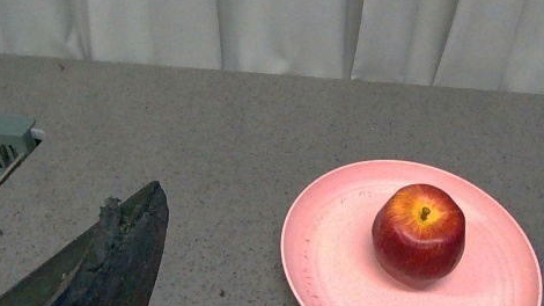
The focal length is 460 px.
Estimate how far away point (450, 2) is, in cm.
64.8
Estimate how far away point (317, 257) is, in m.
0.421
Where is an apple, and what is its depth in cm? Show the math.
Position in the image: (419, 226)
Edge pixels: (384, 270), (454, 200)
Size in pixels = √((454 − 384)² + (270 − 200)²) = 99 px
Actual size ≈ 8.2 cm
Distance = focal length × actual size ÷ size in pixels = 460 × 8.2 ÷ 99 = 38.1 cm
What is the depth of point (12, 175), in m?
0.509
